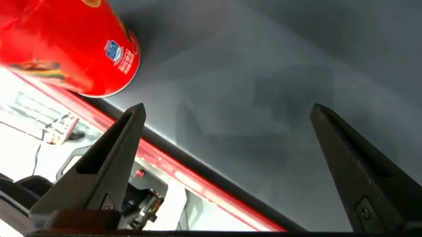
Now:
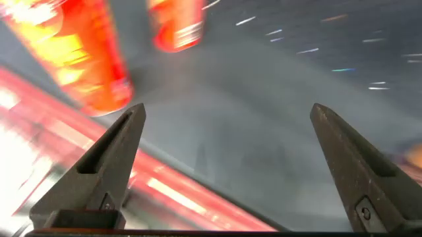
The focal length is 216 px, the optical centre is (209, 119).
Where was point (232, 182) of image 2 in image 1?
[307, 200]
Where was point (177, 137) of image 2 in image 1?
[218, 114]
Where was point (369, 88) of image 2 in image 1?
out of view
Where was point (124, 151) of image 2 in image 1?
on the gripper
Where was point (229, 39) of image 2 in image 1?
out of view
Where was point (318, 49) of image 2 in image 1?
out of view
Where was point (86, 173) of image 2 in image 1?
on the gripper
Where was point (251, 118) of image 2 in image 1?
[356, 83]
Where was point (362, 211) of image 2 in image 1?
on the gripper
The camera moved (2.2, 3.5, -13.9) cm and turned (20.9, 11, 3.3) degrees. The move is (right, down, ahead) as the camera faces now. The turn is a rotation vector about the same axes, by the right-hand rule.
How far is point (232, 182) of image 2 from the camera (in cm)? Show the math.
Same point in image 1: (307, 200)
Lens distortion: small
Without the rotation = (307, 200) rotated by (-20.9, -11, -3.3) degrees = (284, 292)
Parallax in y = 292 - 182 = 110 px
Pixels from centre = 292 - 119 = 173 px
Depth = (focal length * move down - pixels from centre * move ahead) / parallax = (216 * 3.5 - 173 * (-13.9)) / 110 = (756 - (-2404.7)) / 110 = 3160.7 / 110 = 28.7 cm
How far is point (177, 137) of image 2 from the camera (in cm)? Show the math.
Same point in image 1: (218, 114)
Lens distortion: small
Without the rotation = (218, 114) rotated by (-20.9, -11, -3.3) degrees = (177, 197)
Parallax in y = 197 - 137 = 60 px
Pixels from centre = 197 - 119 = 78 px
Depth = (focal length * move down - pixels from centre * move ahead) / parallax = (216 * 3.5 - 78 * (-13.9)) / 60 = (756 - (-1084.2)) / 60 = 1840.2 / 60 = 30.7 cm
